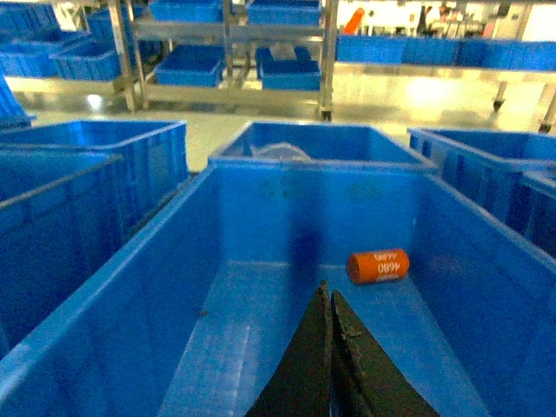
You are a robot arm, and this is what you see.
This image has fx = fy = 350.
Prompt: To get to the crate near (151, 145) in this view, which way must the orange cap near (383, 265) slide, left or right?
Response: Left

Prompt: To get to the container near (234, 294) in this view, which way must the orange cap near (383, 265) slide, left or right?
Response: Left

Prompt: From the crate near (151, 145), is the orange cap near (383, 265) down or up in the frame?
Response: Down

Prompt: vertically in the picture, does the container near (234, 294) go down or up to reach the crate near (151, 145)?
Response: Up

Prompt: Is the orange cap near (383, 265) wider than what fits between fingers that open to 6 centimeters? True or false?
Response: False

